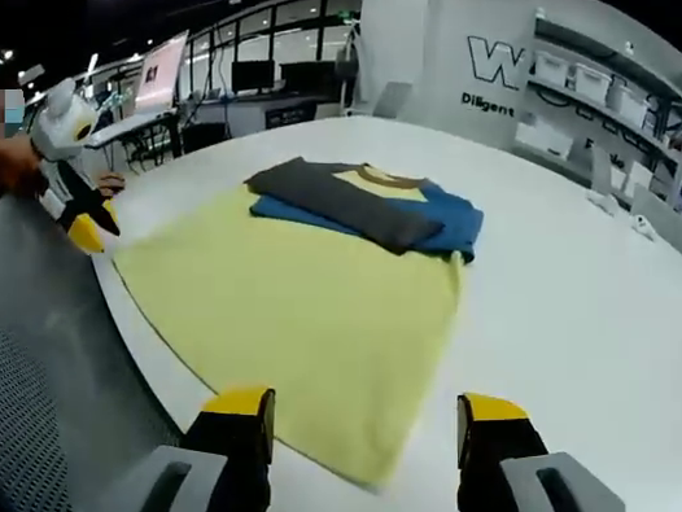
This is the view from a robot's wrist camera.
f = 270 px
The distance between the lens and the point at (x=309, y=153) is 0.59 metres.
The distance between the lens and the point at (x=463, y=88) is 2.09 metres.
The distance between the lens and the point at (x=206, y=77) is 4.50 metres.
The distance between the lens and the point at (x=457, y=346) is 0.19 metres.
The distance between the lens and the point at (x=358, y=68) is 2.20 metres.
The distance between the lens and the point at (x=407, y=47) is 1.96 metres.
